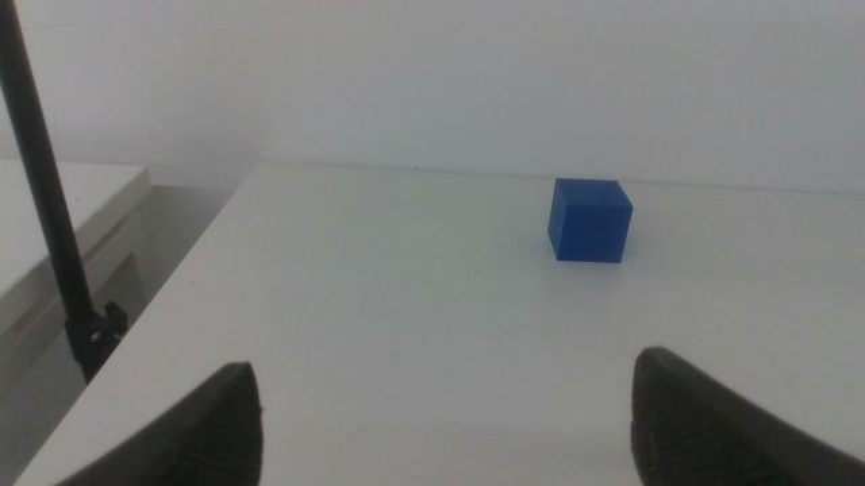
Q1. Across and up/down, how far is the thin dark pole at column 19, row 85 from where the TCP is pointing (millimeters)? No need to be exact.
A1. 260mm to the left, 21mm up

Q2. Relative to the gripper, how far over to the left or right is the blue cube at column 592, row 208 (millimeters)? No need to be exact.
A2. 117mm to the right

Q3. What is the distance between the camera and the thin dark pole at column 19, row 85 (millimeters)? No need to be exact.
A3. 381mm

Q4. How deep is the blue cube at column 592, row 208 relative to the fingertips, in the gripper's pointing direction (millimeters)? No need to be exact.
A4. 338mm

